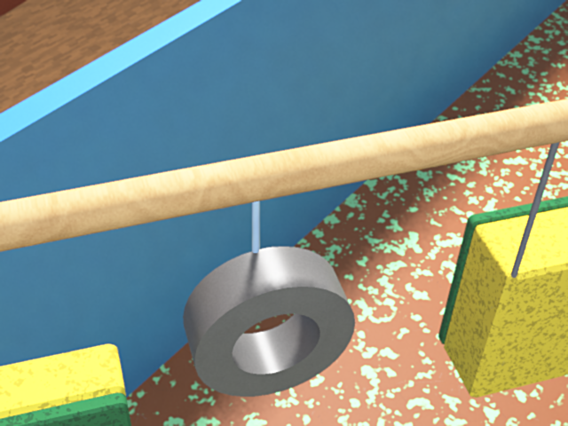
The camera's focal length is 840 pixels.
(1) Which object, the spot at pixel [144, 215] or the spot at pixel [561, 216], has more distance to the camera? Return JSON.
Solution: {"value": "spot at pixel [561, 216]"}
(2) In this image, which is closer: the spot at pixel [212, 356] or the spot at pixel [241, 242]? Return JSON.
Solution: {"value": "spot at pixel [212, 356]"}
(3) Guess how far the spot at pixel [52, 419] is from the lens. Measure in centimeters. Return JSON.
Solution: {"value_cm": 26.9}
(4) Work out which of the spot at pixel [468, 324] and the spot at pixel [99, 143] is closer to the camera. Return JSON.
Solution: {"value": "spot at pixel [468, 324]"}
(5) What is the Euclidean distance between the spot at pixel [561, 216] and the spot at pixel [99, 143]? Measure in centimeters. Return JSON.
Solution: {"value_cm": 28.3}
